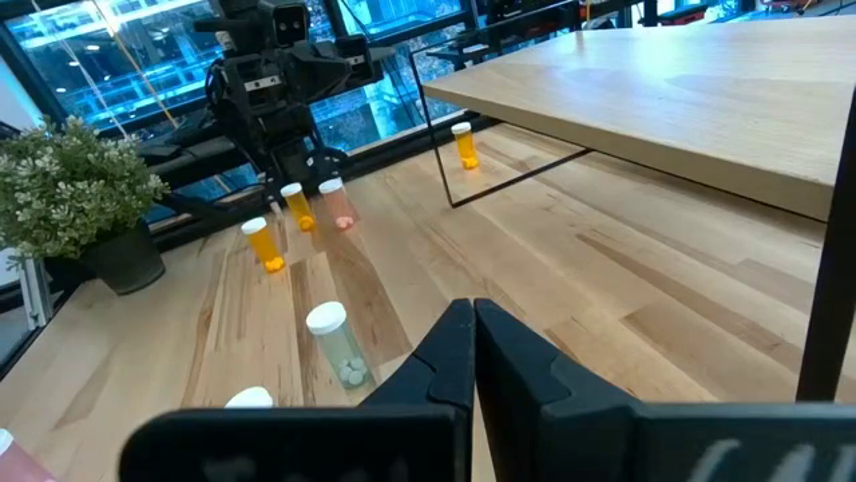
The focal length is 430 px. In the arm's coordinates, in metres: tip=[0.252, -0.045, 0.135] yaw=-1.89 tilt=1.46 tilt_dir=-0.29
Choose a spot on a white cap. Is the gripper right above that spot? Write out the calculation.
White cap: at (328, 315)
Spot straight below the gripper: below the picture
Gap right in the picture ≈ -0.110 m
Gap up in the picture ≈ 0.146 m
Picture right, in the arm's axes = (cos(yaw), sin(yaw)) = (cos(-1.89), sin(-1.89)) = (-0.314, -0.949)
Picture up, in the arm's axes = (-sin(yaw), cos(yaw)) = (0.949, -0.314)
Move = gap right × picture right + gap up × picture up = -0.110 × (-0.314, -0.949) + 0.146 × (0.949, -0.314) = (0.173, 0.059) m
Target = tip + move = (0.252, -0.045) + (0.173, 0.059) = (0.425, 0.014) m
Length of the move = √(0.173² + 0.059²) = 0.183 m
Lined up (within 0.02 m)? 0.183 ≥ 0.02, so no
